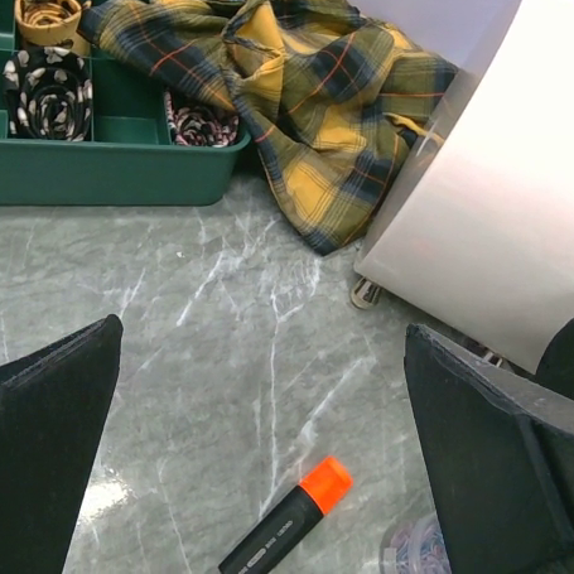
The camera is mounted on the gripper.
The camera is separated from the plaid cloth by 17.6 inches.
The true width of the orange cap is 1.3 inches.
